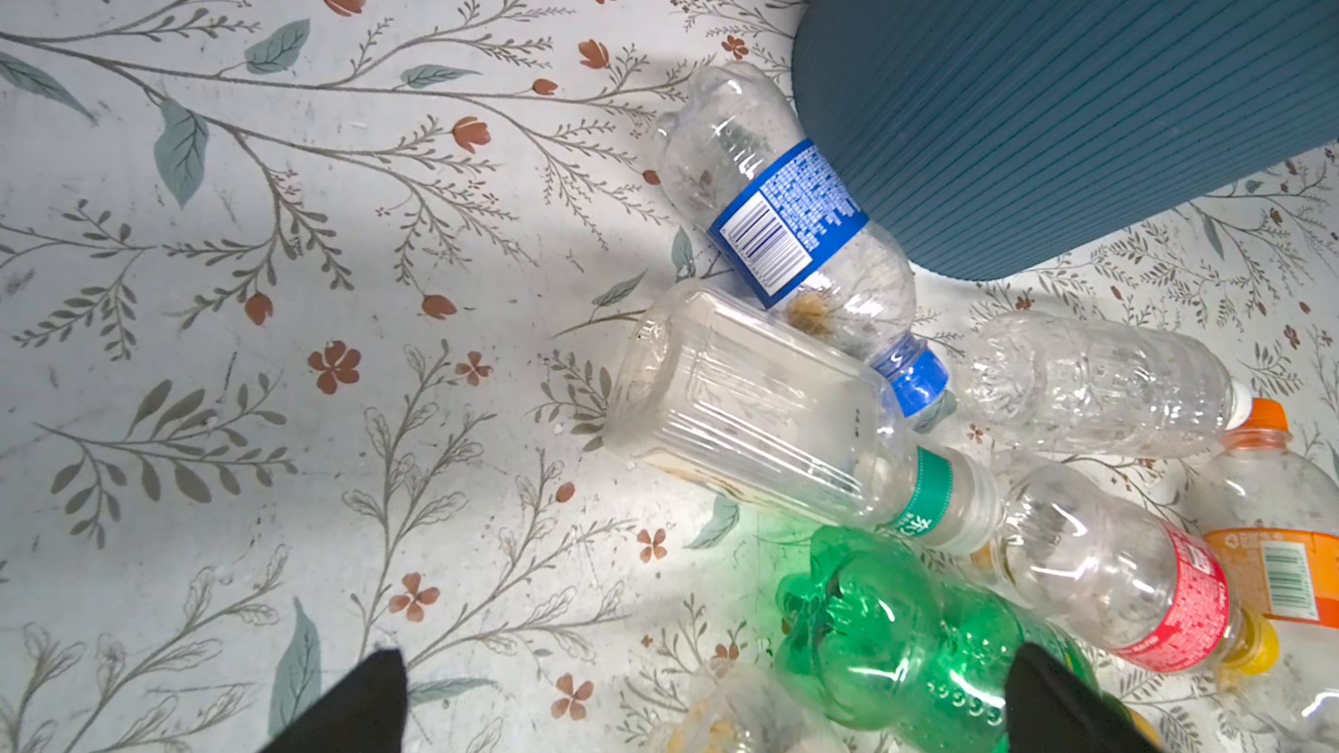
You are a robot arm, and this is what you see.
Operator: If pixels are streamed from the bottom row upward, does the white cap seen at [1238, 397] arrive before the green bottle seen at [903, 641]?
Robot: No.
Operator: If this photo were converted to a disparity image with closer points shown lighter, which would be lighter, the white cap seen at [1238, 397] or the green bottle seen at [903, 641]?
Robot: The green bottle.
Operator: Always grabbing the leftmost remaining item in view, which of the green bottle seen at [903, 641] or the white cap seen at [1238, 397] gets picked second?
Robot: The white cap.
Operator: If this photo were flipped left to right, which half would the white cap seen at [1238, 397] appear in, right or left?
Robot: Left.
